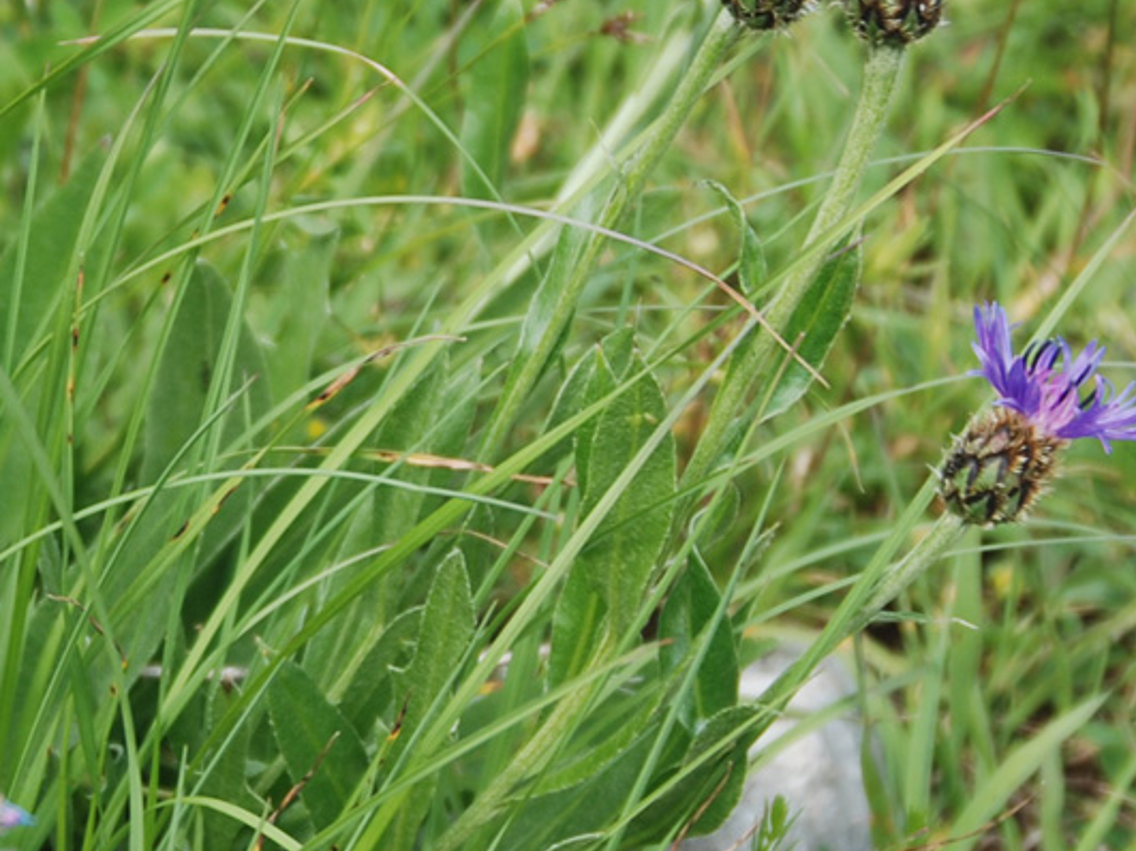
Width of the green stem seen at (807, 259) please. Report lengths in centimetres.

0.5 centimetres

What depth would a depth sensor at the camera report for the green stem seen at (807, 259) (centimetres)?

65.1 centimetres

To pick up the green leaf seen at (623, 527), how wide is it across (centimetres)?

2.0 centimetres

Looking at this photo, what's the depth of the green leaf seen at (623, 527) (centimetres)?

66.2 centimetres

